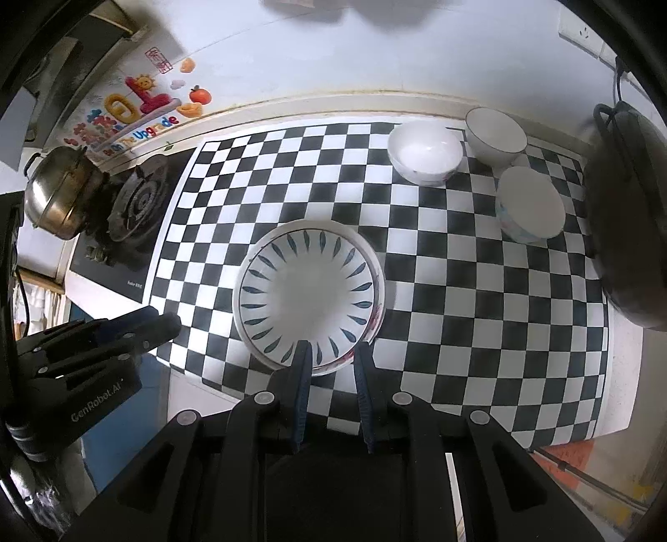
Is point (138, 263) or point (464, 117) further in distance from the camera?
point (138, 263)

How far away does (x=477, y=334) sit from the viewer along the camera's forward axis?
286 millimetres

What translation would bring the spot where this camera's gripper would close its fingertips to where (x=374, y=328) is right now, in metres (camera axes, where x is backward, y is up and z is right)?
(-0.152, -0.017, 0.050)

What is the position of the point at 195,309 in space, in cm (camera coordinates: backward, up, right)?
(-39.8, -5.0, -23.3)

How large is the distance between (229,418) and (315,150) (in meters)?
0.455

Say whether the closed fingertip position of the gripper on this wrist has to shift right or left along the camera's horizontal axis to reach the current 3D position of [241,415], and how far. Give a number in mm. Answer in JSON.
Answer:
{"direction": "left", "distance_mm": 28}

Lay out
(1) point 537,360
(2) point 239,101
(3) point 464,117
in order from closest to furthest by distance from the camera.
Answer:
(1) point 537,360 < (3) point 464,117 < (2) point 239,101

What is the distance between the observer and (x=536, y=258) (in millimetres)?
284

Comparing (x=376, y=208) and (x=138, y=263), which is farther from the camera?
(x=138, y=263)

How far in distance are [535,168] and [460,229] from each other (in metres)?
0.222

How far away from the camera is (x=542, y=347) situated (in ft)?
0.830

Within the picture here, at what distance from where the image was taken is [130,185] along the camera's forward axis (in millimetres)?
513

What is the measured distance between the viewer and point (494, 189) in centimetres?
32.5

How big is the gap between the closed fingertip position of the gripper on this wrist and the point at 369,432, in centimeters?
6.3

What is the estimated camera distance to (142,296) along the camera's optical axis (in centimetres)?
43.6

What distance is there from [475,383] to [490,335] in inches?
2.58

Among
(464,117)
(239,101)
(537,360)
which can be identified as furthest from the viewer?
(239,101)

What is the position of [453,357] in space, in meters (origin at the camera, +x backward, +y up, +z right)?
(-0.287, -0.097, 0.158)

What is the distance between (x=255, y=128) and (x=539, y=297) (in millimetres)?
631

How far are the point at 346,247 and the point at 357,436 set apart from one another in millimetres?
251

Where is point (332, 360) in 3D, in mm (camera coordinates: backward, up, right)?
(-283, -91, 3)

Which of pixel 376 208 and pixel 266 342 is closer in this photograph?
pixel 266 342

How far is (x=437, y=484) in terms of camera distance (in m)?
0.042

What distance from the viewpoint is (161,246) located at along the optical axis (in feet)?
1.468

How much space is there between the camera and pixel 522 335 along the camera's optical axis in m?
0.267

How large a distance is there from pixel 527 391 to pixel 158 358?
61.5 centimetres

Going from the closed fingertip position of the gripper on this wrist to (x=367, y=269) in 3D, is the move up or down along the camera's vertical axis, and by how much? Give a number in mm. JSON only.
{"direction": "up", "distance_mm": 50}
